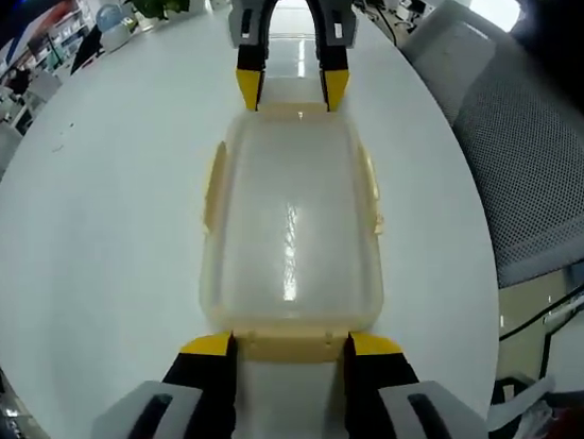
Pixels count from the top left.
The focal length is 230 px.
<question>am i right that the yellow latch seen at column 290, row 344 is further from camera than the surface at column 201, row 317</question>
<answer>no</answer>
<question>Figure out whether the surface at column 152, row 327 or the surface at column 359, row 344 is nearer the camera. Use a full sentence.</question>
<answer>Comparing the surface at column 359, row 344 and the surface at column 152, row 327, the smaller distance from the camera belongs to the surface at column 359, row 344.</answer>
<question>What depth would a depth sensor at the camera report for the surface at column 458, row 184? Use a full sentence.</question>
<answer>The surface at column 458, row 184 sits 162 mm from the camera.</answer>
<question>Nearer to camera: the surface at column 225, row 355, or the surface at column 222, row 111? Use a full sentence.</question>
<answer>Measured from the camera, the closer of the surface at column 225, row 355 and the surface at column 222, row 111 is the surface at column 225, row 355.</answer>
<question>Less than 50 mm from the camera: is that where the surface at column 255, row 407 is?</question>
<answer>no</answer>
